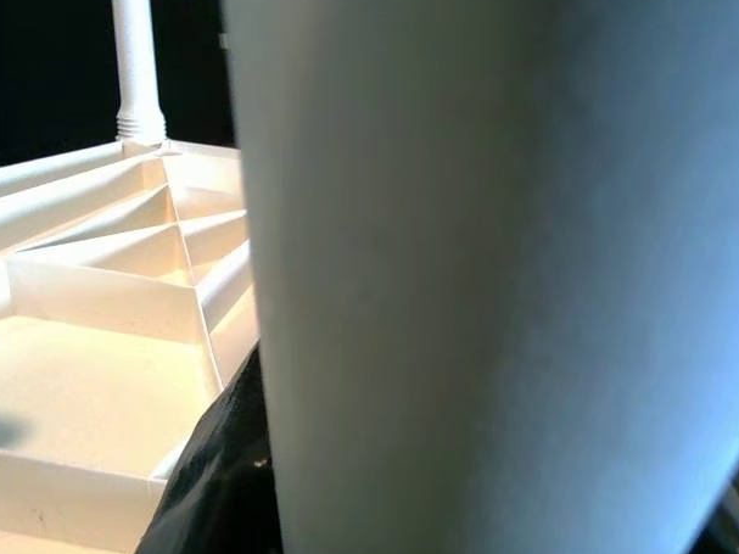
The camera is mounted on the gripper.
Compared with point (x=343, y=470), is point (x=118, y=17) farther from the camera?
Yes
Point (x=304, y=258): more than 3 in from the lens or not?
No
Any idea how far point (x=631, y=273) is from point (x=323, y=418) in inches? Digits only.
1.6
If I drew a straight line from point (x=304, y=258) to point (x=343, y=470), how long would it be in inches? Digits only.
1.1
What distance is point (x=631, y=273) from the camera at in inches? Digits only.
2.0
Find the distance between point (x=323, y=418) and the camera. Report lengths in inches. Digits only.
2.5
What's the distance to point (x=317, y=419) from the camera position in inches? Digits only.
2.5
Point (x=593, y=511): more than 1 in from the lens or not?
Yes
